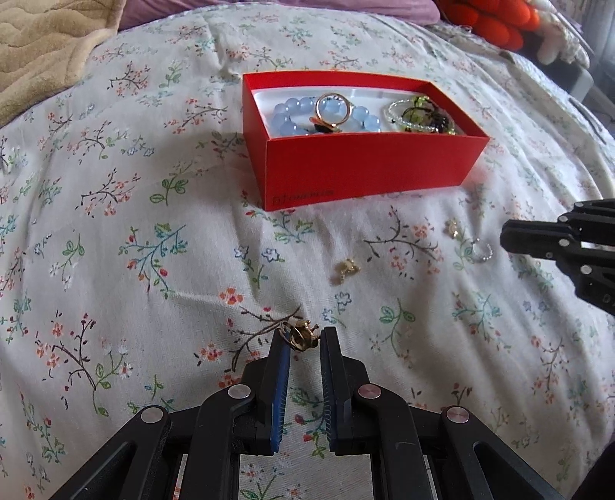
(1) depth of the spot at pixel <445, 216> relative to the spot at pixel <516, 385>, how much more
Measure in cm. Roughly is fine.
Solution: about 6 centimeters
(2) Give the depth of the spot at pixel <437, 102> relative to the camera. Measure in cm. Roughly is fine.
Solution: about 22 centimeters
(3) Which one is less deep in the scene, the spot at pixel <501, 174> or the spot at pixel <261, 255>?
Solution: the spot at pixel <261, 255>
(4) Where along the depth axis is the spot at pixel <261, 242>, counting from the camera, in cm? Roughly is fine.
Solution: about 16 centimeters
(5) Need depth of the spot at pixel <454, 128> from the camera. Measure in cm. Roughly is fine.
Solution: about 20 centimeters
